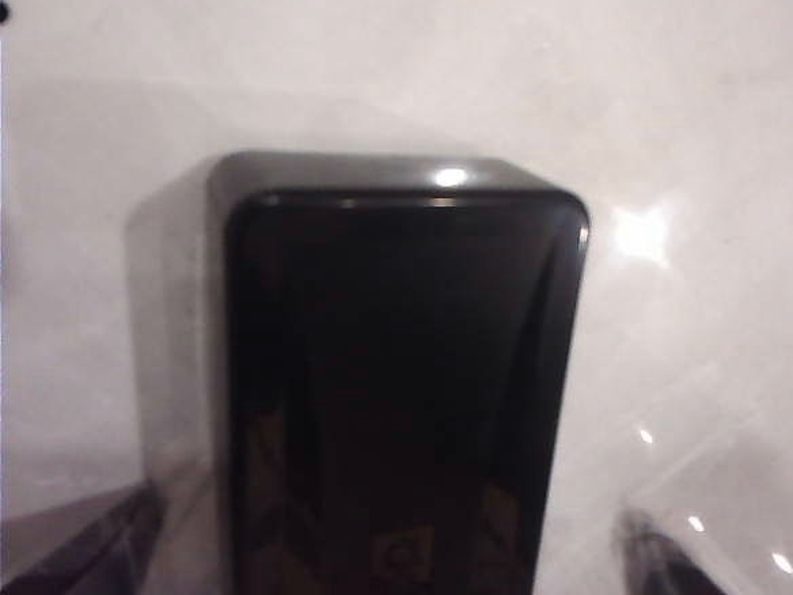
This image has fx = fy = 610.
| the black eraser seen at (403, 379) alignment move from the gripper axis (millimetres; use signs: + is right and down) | [3, -23] |
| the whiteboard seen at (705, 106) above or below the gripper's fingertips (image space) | above |
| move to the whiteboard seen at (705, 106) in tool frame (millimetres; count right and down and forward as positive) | [59, -49, 56] |
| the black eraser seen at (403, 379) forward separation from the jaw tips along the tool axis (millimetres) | 5 |
